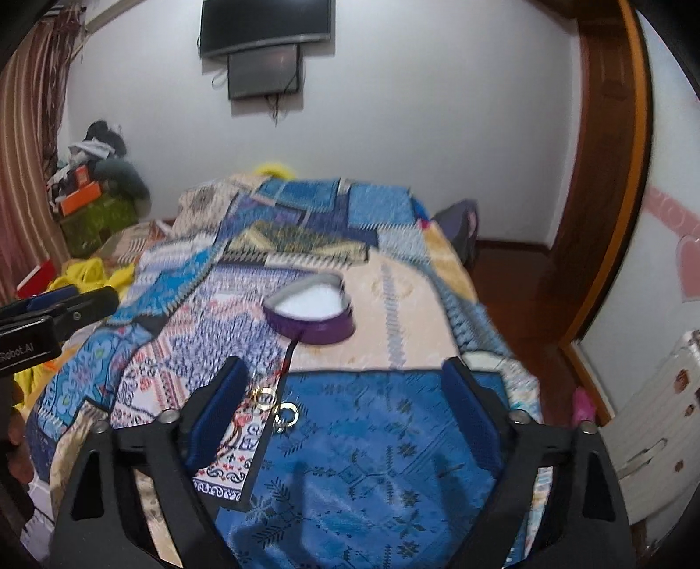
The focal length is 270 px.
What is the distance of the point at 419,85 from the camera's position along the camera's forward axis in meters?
1.169

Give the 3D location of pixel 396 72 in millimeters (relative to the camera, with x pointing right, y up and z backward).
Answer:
(261, 1150, -1128)

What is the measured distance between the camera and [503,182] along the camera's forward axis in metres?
1.514

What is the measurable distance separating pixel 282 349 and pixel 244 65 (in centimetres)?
149.1

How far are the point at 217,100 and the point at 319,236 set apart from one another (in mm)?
1353

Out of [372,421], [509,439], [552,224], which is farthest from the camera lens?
[552,224]

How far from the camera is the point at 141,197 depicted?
135.1 cm

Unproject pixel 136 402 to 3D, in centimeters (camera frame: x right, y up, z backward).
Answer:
(-19.2, -10.6, -17.1)

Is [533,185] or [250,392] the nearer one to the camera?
[250,392]

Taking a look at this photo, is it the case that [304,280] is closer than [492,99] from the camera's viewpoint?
Yes

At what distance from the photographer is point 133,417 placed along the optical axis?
159 mm

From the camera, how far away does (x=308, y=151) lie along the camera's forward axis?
138.7 centimetres

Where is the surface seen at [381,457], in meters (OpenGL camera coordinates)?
(0.023, -0.120, -0.160)

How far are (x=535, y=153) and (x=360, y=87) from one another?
1.245 metres

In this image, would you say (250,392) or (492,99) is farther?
(492,99)

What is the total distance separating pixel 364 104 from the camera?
123.8 cm

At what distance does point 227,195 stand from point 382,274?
0.531m

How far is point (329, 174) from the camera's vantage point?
1.476 m

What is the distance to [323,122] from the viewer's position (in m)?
1.294

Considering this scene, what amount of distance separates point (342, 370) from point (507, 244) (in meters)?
2.005

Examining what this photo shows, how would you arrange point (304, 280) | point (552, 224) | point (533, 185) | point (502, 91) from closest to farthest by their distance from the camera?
point (304, 280) → point (502, 91) → point (533, 185) → point (552, 224)

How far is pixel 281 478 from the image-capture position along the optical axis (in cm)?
14.4

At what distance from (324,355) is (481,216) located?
1.769 metres
